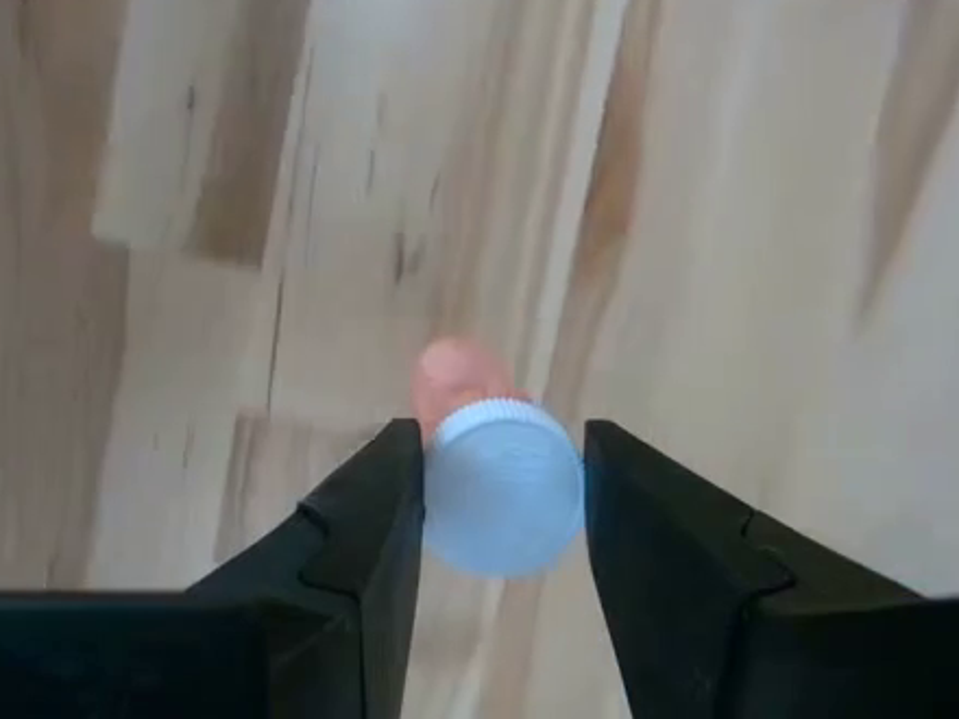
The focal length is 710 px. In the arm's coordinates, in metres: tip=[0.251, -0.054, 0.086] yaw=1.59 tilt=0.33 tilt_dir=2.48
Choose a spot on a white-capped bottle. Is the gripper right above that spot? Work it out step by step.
White-capped bottle: at (500, 486)
Spot straight below the gripper: (488, 432)
Offset right in the image ≈ 0.003 m
Offset up in the image ≈ -0.010 m
Image right, in the arm's axes = (cos(yaw), sin(yaw)) = (cos(1.59), sin(1.59)) = (-0.019, 1.000)
Image up, in the arm's axes = (-sin(yaw), cos(yaw)) = (-1.000, -0.019)
Move = offset right × image right + offset up × image up = 0.003 × (-0.019, 1.000) + (-0.010) × (-1.000, -0.019) = (0.010, 0.003) m
Target = tip + move = (0.251, -0.054) + (0.010, 0.003) = (0.261, -0.051) m
Distance to move = √(0.010² + 0.003²) = 0.010 m
Lined up (within 0.02 m)? 0.010 < 0.02, so yes
